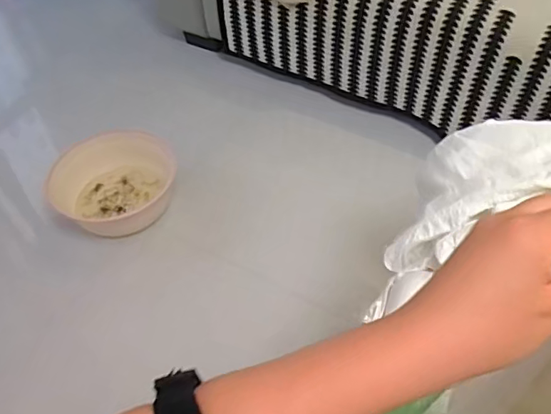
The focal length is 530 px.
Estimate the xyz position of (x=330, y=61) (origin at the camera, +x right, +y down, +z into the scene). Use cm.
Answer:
(16.4, -43.3, 158.2)

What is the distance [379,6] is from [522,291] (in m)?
1.30

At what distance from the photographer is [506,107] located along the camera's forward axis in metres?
1.35

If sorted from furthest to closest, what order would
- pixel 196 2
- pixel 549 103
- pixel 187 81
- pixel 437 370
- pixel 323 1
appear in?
1. pixel 187 81
2. pixel 196 2
3. pixel 323 1
4. pixel 549 103
5. pixel 437 370

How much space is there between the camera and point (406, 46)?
1.42 meters

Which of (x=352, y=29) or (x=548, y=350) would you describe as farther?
(x=352, y=29)

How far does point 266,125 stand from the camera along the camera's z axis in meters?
1.93

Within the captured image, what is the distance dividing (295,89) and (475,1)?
2.187 feet

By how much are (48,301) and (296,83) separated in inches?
44.09

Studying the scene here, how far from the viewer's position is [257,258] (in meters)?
1.49

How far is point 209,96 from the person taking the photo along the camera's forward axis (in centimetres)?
199.9

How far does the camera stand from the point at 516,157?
799mm

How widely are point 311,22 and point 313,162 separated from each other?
470 millimetres

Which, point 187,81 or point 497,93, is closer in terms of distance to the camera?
point 497,93

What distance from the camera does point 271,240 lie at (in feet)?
4.92

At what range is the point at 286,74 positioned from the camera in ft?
5.76

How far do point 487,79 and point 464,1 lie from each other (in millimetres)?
204

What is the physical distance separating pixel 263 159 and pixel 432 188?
112.5cm

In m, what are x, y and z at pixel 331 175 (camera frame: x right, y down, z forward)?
(0.186, -0.105, 1.752)

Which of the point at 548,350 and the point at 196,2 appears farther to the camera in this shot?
the point at 196,2

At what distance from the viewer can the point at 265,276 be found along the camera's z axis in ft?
4.96

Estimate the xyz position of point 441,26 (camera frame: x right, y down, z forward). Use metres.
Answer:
(0.420, -0.456, 1.328)

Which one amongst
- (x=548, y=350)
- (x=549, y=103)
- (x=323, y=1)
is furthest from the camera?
(x=323, y=1)
